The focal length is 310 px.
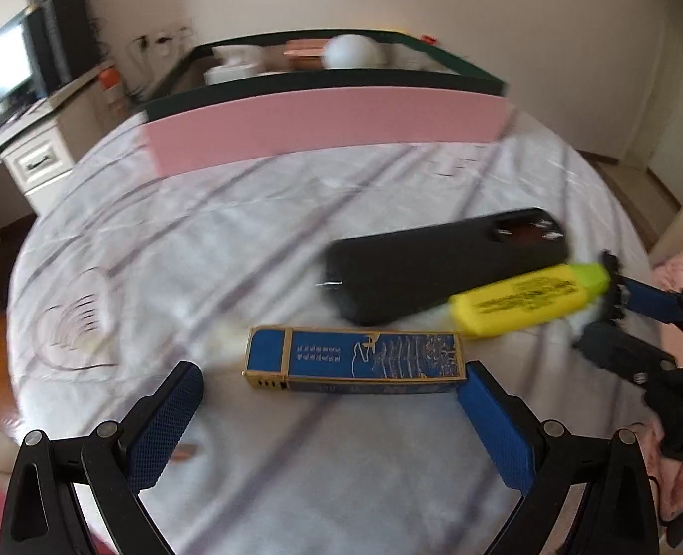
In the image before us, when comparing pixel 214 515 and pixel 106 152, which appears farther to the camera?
pixel 106 152

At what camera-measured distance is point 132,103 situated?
3.086ft

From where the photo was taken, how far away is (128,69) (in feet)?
2.686

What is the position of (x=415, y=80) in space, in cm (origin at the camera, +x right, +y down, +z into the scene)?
(5.3, -13.7, 17.7)

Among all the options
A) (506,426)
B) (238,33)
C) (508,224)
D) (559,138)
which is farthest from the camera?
(238,33)

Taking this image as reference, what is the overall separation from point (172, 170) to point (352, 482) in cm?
21.3

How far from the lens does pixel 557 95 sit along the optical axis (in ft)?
4.421

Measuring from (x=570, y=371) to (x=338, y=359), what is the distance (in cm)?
10.8

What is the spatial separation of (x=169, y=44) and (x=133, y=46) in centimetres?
16.7

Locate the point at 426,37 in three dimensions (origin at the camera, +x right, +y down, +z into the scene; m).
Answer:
(0.403, -1.094, 1.042)

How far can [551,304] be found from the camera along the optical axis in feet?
0.383

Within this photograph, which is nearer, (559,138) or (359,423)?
(359,423)

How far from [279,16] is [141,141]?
1.124m

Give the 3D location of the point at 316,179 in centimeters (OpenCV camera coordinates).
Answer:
(-1.5, -6.0, 18.0)

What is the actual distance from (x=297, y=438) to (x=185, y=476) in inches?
1.71

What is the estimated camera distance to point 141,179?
182mm

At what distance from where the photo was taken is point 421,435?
95mm

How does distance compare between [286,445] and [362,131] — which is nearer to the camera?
[286,445]

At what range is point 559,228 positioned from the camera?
0.488 feet

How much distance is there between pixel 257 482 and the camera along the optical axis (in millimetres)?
82

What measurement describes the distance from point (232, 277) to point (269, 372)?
0.055 m

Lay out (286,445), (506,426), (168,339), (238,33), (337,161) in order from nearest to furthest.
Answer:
(506,426) < (286,445) < (168,339) < (337,161) < (238,33)

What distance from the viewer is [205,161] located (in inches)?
7.34
